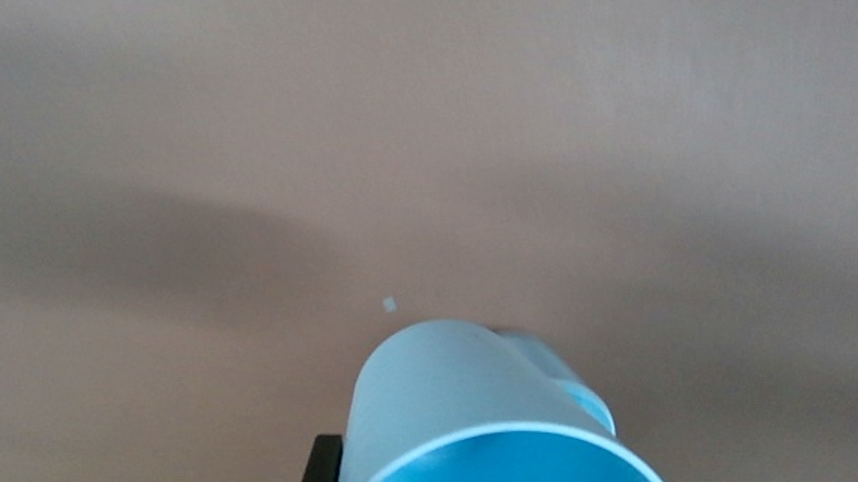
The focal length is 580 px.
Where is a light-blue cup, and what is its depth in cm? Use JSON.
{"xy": [472, 421], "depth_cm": 11.1}
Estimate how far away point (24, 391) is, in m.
0.38
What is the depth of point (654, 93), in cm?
32.8
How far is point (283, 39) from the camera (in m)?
0.31
